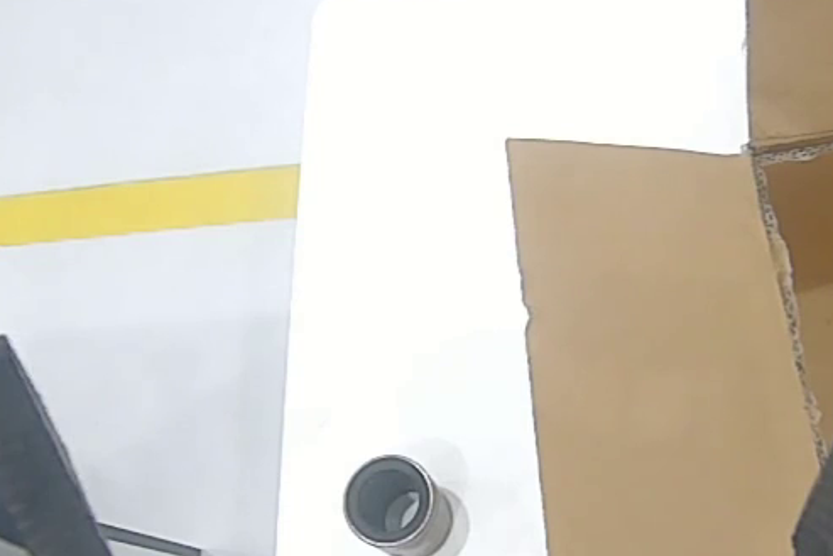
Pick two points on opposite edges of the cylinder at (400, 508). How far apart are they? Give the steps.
True size: about 4.9 cm
Edges: (369, 543), (431, 476)
Size in the image = sqrt((431 - 369)^2 + (543 - 476)^2) = 91 px
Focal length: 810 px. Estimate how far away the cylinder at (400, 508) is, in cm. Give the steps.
Depth = focal length * true size / size in the image = 810 * 4.9 / 91 = 43.6 cm
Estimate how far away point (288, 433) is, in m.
0.54
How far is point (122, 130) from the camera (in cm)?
140.2
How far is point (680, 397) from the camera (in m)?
0.33
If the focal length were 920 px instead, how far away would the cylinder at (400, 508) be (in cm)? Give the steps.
Depth = focal length * true size / size in the image = 920 * 4.9 / 91 = 49.5 cm
